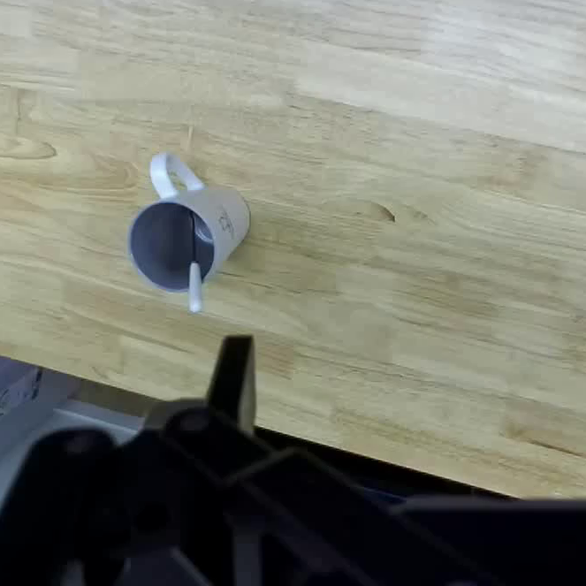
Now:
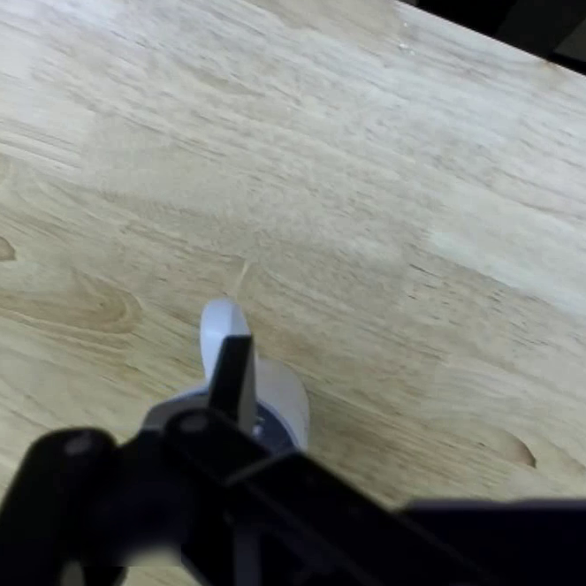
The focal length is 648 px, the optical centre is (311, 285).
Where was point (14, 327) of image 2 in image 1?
[68, 196]
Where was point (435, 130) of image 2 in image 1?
[285, 10]
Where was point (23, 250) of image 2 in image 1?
[59, 148]
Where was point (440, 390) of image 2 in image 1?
[326, 184]
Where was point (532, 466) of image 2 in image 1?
[392, 220]
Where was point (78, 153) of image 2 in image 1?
[74, 78]
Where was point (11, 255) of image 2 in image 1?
[54, 153]
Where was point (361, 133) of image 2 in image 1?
[239, 23]
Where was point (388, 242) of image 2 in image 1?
[273, 94]
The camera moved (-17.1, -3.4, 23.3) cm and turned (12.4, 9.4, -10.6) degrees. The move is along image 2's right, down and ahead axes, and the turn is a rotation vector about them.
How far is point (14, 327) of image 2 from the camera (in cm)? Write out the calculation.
Same point in image 1: (68, 196)
Lens distortion: small
With the camera's turn undone = (68, 196) rotated by (-12.4, -9.4, 10.6) degrees = (-48, 279)
Shift in x = -48 - 14 = -62 px
Pixels from centre = -48 - 311 = -359 px
Depth = (focal length · move right - pixels from centre · move ahead) / shift = (648 · (-17.1) - (-359) · 23.3) / (-62) = (-11080.8 - (-8364.7)) / (-62) = -2716.1 / (-62) = 43.8 cm
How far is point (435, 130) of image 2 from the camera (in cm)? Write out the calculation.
Same point in image 1: (285, 10)
Lens distortion: small
With the camera's turn undone = (285, 10) rotated by (-12.4, -9.4, 10.6) degrees = (219, 151)
Shift in x = 219 - 435 = -216 px
Pixels from centre = 219 - 311 = -92 px
Depth = (focal length · move right - pixels from centre · move ahead) / shift = (648 · (-17.1) - (-92) · 23.3) / (-216) = (-11080.8 - (-2143.6)) / (-216) = -8937.2 / (-216) = 41.4 cm
